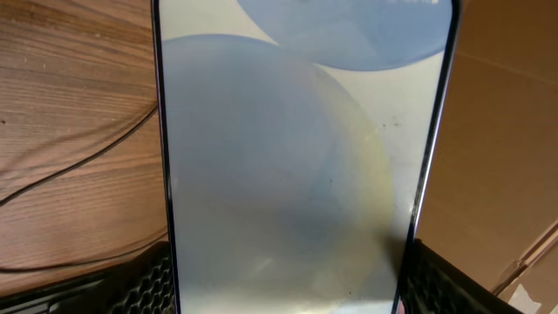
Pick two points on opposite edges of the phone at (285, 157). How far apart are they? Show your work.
Actual span ≈ 7.6 cm
Edges: (163, 157), (431, 157)
Apparent span = 431 − 163 = 268 px
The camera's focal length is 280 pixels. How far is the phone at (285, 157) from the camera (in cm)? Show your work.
Distance from the camera = focal length × actual span ÷ apparent span = 280 × 7.6 ÷ 268 = 7.9 cm
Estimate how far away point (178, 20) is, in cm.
6.7
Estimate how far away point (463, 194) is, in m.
0.758
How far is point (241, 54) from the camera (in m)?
0.071
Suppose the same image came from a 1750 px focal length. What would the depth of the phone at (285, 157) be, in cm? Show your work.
Distance from the camera = focal length × actual span ÷ apparent span = 1750 × 7.6 ÷ 268 = 49.6 cm
